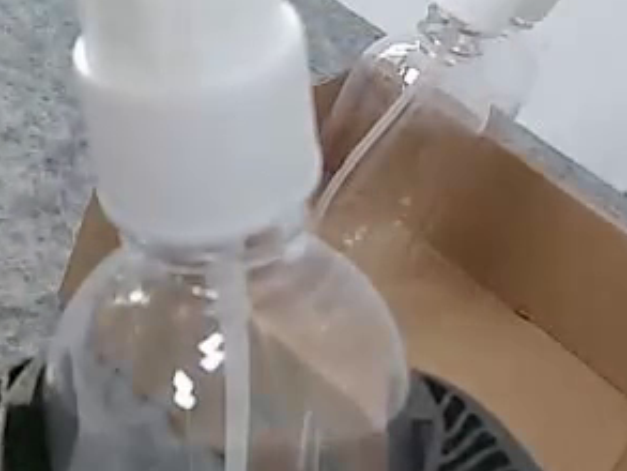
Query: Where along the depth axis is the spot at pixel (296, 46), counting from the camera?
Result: 9.0cm.
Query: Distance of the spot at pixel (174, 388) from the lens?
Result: Around 10.4cm.
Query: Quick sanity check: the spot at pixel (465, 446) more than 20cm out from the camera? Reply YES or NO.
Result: NO
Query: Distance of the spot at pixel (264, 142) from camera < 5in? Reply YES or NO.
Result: YES
